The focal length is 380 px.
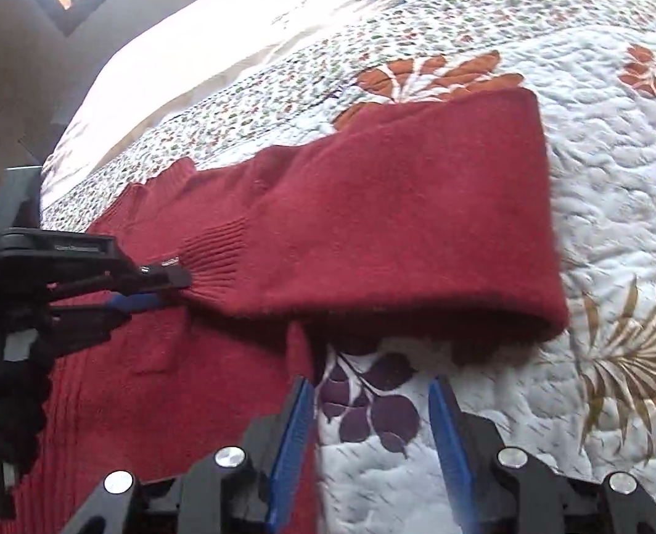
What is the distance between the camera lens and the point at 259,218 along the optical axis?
0.24m

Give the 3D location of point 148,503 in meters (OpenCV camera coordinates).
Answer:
(-0.041, 0.050, 0.064)

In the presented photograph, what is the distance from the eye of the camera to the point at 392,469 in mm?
146

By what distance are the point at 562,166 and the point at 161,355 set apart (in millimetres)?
292

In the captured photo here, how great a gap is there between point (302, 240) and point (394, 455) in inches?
4.67

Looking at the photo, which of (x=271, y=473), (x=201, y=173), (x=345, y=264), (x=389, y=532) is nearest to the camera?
(x=271, y=473)

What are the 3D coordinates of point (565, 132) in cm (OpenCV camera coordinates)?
(14.6, -8.9, 19.5)

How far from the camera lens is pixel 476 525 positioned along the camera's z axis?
57 mm

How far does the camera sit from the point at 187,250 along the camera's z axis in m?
0.27

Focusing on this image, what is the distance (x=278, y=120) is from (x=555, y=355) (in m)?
0.34

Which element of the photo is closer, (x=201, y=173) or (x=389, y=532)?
(x=389, y=532)

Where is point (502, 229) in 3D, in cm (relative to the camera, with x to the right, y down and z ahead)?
(7.3, -1.7, 14.9)

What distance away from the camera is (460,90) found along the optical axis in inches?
9.95

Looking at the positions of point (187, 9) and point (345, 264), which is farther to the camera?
point (187, 9)

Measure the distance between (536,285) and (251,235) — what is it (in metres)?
0.17

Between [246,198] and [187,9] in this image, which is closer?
[246,198]

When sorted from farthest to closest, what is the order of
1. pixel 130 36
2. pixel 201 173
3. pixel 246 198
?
pixel 130 36 > pixel 201 173 > pixel 246 198

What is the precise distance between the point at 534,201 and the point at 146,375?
0.896 feet

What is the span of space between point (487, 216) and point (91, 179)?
68.9 centimetres

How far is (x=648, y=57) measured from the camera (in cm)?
18.9

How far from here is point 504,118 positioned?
17.9cm

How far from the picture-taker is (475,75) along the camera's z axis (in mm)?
260

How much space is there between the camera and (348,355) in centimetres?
17.7
